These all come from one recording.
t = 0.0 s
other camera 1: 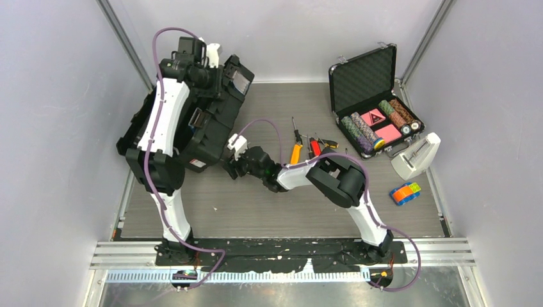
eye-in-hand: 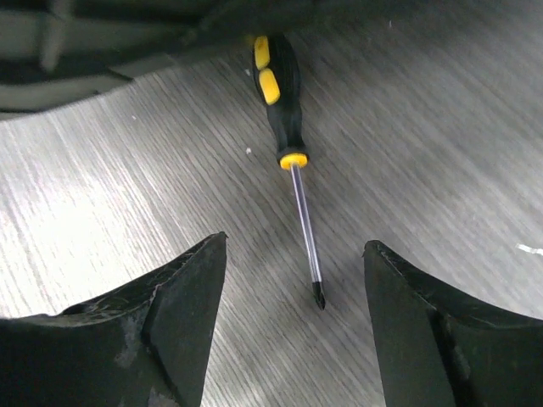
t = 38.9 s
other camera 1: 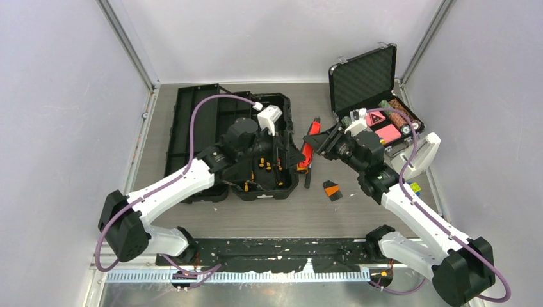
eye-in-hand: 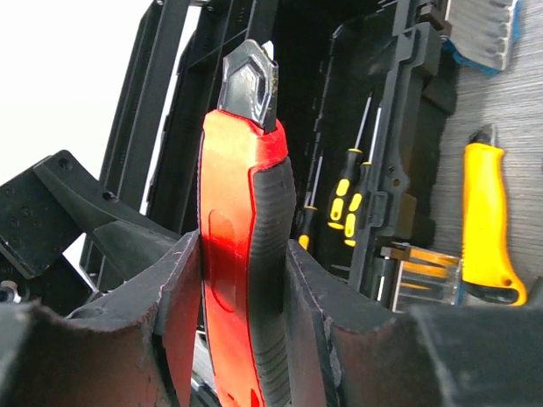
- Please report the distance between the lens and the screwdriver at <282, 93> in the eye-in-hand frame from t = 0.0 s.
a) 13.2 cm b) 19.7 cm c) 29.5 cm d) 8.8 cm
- b) 19.7 cm
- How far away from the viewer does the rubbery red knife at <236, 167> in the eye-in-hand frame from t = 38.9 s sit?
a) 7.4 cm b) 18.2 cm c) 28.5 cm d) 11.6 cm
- d) 11.6 cm
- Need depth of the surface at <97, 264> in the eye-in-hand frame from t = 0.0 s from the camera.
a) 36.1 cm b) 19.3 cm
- b) 19.3 cm
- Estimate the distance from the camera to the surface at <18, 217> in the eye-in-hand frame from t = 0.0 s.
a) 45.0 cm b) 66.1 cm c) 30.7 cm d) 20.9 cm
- d) 20.9 cm
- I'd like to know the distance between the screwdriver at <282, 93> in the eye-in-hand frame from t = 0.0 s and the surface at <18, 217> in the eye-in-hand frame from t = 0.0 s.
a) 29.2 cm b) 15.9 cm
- b) 15.9 cm
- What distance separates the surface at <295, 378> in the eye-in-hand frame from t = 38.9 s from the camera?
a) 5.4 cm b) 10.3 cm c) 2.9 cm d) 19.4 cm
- b) 10.3 cm
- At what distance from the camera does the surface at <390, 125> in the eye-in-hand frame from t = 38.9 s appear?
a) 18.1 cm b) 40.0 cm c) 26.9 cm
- c) 26.9 cm
